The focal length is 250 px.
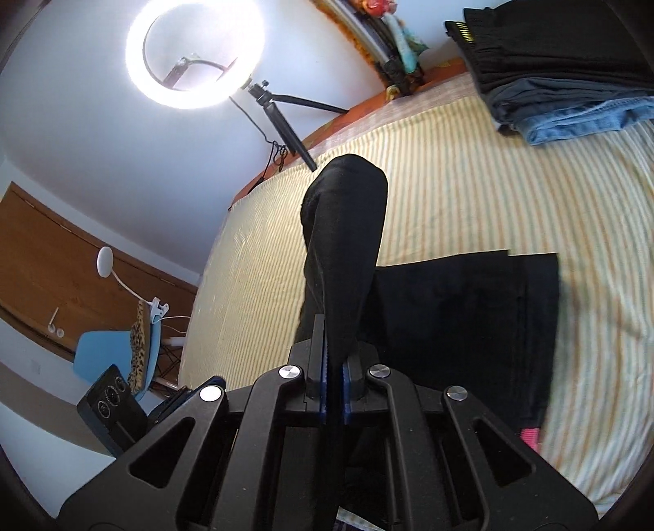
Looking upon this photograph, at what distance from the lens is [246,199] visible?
0.604 meters

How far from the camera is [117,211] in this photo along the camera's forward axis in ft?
3.245

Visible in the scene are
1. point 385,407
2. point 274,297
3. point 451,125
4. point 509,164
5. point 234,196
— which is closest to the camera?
point 385,407

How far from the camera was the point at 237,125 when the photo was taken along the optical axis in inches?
20.42

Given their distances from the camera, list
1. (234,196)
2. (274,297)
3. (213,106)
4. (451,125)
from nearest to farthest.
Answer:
(451,125) → (274,297) → (213,106) → (234,196)

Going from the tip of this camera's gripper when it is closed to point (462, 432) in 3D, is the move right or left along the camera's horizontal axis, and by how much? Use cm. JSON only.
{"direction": "right", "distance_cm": 3.3}

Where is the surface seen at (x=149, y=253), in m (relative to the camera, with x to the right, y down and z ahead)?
(-1.196, -0.036, 1.404)

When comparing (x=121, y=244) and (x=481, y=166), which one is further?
(x=121, y=244)

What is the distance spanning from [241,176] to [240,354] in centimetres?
52.8

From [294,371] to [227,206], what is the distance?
0.872m

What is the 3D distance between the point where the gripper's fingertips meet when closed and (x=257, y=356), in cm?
23.4

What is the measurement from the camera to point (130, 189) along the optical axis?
31.45 inches

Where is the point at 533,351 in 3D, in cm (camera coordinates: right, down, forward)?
(12.1, 5.4, 10.3)

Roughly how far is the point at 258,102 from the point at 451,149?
33.8 centimetres

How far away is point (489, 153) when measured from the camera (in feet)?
0.621

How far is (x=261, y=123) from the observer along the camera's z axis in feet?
1.674

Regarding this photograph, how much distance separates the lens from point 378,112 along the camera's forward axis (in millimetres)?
353

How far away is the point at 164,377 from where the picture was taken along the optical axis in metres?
0.861

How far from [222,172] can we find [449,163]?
2.150 feet

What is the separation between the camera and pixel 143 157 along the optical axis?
2.050 ft

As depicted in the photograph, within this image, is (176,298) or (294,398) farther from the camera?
(176,298)

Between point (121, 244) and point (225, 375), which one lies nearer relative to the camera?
point (225, 375)

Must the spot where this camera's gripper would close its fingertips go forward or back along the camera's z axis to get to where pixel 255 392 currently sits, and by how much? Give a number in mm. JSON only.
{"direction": "back", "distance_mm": 64}

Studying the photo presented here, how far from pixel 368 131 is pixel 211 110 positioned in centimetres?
39.0

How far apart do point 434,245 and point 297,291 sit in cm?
17.8

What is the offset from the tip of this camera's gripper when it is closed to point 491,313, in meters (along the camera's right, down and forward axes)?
(0.101, -0.003, 0.002)

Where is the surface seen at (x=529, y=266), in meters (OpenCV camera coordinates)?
(0.133, 0.005, 0.126)
